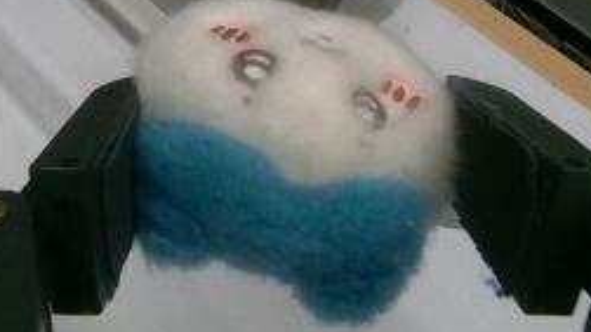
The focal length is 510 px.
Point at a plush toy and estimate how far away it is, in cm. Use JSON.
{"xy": [293, 151], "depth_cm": 7.6}
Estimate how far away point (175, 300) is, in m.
0.193
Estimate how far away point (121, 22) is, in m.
0.283
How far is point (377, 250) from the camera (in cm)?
7.2
